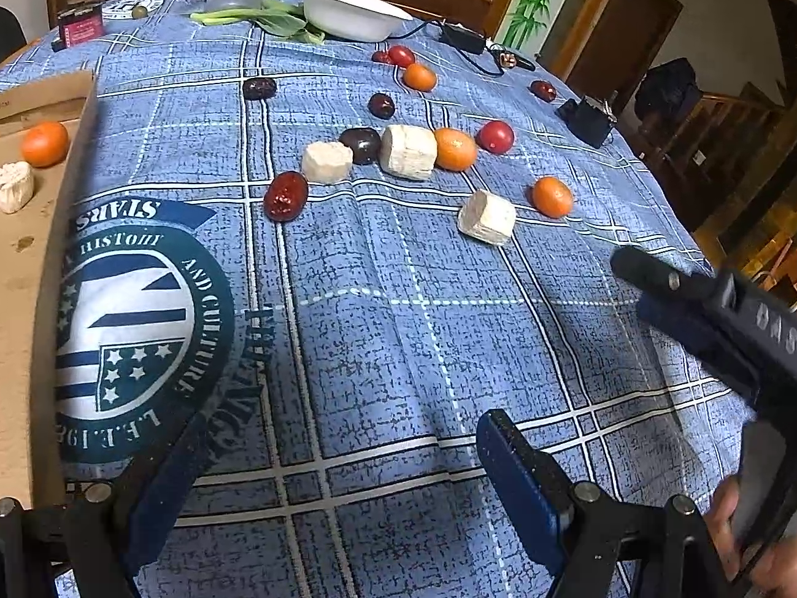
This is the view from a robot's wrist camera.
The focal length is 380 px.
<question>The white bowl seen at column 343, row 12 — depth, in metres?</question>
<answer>The camera is 0.332 metres from the white bowl seen at column 343, row 12.</answer>
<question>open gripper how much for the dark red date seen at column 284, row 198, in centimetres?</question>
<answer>Maybe 2.1 centimetres.</answer>
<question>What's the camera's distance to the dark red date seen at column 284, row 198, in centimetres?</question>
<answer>It's about 18.2 centimetres away.</answer>
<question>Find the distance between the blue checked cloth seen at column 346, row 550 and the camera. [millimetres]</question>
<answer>Roughly 115 millimetres from the viewpoint.</answer>
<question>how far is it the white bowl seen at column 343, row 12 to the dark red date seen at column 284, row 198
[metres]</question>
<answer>Approximately 0.319 metres.</answer>
